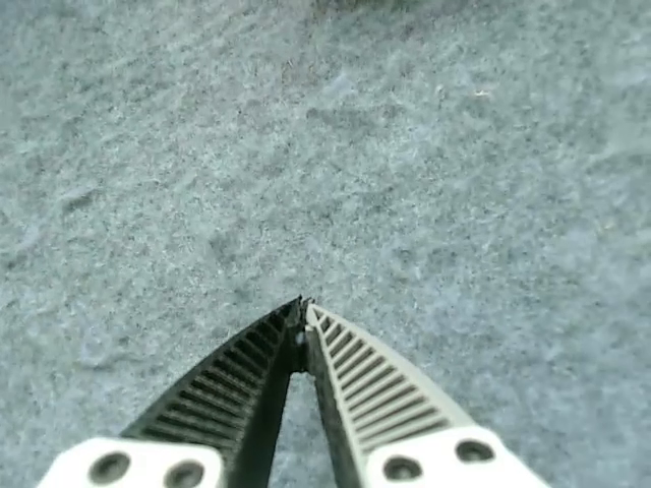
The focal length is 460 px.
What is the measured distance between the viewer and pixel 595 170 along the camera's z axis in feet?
0.413

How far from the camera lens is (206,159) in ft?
0.512

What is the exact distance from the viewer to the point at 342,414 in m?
0.089

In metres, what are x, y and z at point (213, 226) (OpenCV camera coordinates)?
(-0.037, -0.006, 0.152)

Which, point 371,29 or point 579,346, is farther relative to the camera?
point 371,29

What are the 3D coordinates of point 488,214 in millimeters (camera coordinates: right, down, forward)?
(47, -8, 131)

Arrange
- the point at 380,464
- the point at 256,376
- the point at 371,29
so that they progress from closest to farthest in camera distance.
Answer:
the point at 380,464 → the point at 256,376 → the point at 371,29

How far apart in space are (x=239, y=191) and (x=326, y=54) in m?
0.053

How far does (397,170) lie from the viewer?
13.9cm

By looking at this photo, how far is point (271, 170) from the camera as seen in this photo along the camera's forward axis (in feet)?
0.490

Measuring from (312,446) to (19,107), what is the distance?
16.8 centimetres

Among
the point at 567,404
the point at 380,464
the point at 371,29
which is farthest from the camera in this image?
the point at 371,29

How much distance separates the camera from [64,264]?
16.6 centimetres

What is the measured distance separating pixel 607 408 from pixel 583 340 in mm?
18

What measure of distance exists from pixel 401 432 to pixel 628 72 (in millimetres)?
116

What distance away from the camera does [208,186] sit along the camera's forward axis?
15.5cm

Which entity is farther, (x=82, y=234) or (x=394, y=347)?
(x=82, y=234)

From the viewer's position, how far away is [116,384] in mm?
155

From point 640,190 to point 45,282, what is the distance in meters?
0.193

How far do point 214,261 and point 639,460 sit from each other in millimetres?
131

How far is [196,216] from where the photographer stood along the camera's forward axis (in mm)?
154

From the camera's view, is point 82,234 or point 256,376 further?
point 82,234

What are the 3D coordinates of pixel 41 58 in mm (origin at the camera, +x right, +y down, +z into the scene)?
(-111, -73, 180)
